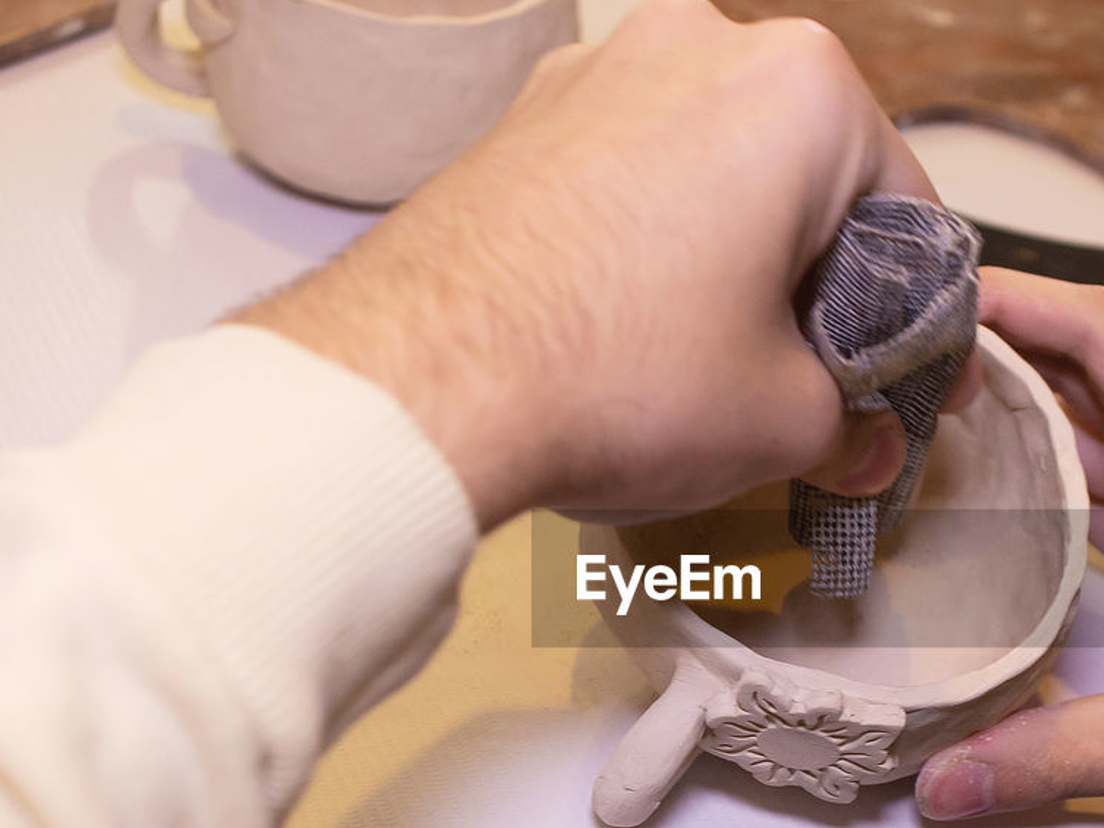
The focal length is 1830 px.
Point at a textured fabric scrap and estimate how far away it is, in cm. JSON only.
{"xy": [885, 360], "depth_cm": 39.9}
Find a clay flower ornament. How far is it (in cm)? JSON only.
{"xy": [802, 736], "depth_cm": 40.3}
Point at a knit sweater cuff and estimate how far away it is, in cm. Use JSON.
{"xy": [282, 527], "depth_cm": 31.7}
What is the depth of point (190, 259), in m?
0.539
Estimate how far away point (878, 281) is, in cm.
39.5
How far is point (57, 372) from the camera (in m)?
0.498
